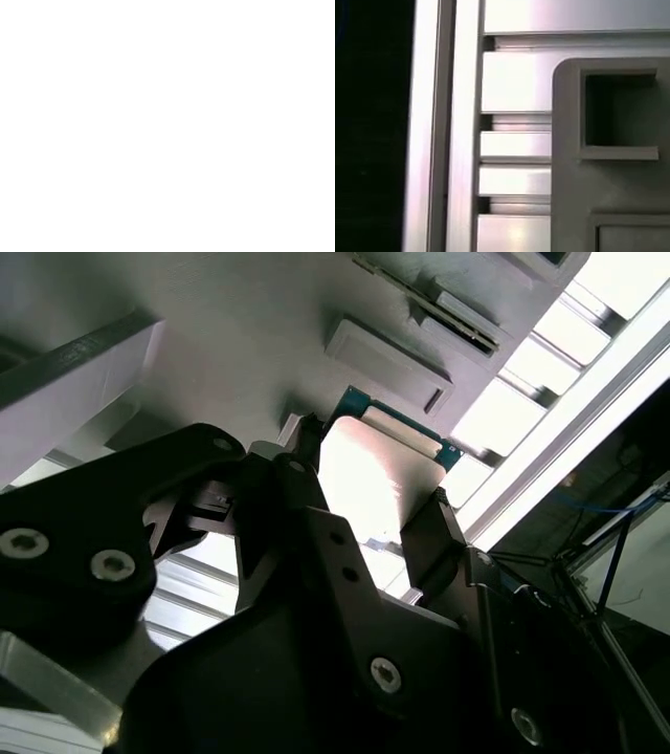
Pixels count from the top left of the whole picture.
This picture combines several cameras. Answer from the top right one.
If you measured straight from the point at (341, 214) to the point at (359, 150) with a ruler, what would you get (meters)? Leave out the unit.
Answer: 0.159
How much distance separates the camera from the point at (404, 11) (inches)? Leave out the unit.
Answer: 48.0
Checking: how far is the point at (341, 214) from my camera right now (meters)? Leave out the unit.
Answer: 1.238
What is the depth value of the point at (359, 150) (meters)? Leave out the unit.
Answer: 1.234
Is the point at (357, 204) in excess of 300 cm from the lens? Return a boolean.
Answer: false
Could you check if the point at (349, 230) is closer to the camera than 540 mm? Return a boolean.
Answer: false
